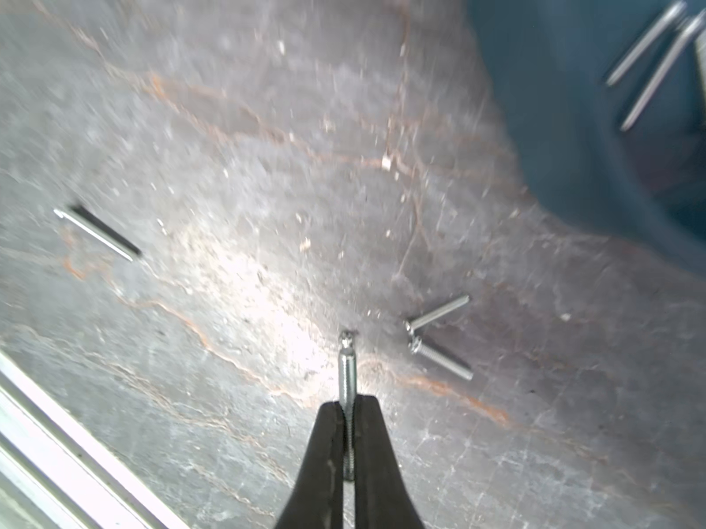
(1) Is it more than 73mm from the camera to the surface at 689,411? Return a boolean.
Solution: true
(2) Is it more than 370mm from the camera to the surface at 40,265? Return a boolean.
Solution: false
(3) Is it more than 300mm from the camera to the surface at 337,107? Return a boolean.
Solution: false
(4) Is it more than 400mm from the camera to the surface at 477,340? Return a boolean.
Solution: false
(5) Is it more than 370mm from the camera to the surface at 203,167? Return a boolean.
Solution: false
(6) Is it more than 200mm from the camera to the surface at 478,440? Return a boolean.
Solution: false
